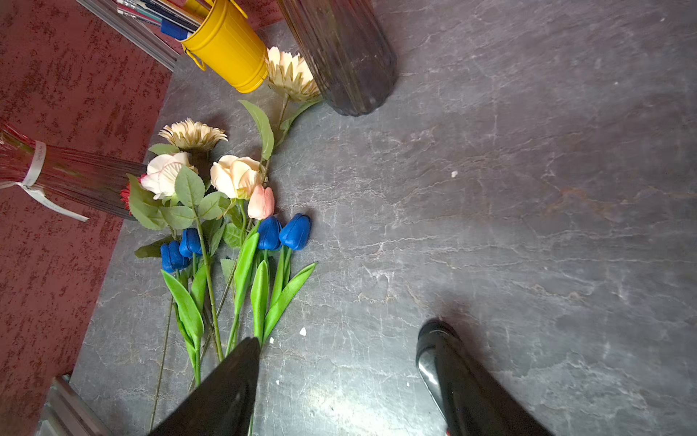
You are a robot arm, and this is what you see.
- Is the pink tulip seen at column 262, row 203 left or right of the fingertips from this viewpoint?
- Left
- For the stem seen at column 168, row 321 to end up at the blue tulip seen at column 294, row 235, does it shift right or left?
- Right
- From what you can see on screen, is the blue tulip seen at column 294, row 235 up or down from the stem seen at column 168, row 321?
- Up
